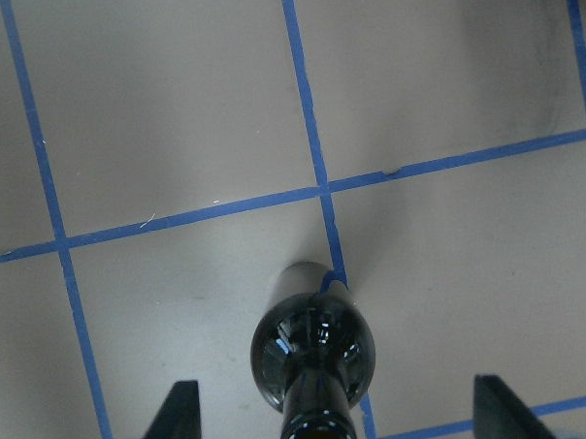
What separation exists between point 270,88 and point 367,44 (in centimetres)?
9.2

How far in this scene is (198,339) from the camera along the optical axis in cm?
41.0

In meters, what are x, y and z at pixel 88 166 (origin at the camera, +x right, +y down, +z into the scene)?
(-0.181, -0.047, 0.402)

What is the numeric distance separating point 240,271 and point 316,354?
18.7 centimetres

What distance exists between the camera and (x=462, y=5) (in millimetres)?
382

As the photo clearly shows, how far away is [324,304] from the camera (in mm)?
255

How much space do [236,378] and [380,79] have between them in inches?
11.71

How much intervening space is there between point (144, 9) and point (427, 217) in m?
0.307

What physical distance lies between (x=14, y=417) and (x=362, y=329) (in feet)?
1.190

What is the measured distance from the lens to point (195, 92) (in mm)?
395

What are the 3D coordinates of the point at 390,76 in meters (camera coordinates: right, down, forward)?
(0.085, -0.125, 0.388)

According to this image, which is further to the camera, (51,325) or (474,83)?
(51,325)

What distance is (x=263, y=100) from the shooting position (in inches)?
15.48

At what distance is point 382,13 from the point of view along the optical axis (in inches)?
15.15

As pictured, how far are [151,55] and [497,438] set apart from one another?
0.383m

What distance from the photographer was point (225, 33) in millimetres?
390

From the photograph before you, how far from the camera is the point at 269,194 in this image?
399mm

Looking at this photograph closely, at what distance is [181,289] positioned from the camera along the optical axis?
40.7 cm

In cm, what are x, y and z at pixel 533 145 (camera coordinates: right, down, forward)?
(21.1, -6.5, 38.9)
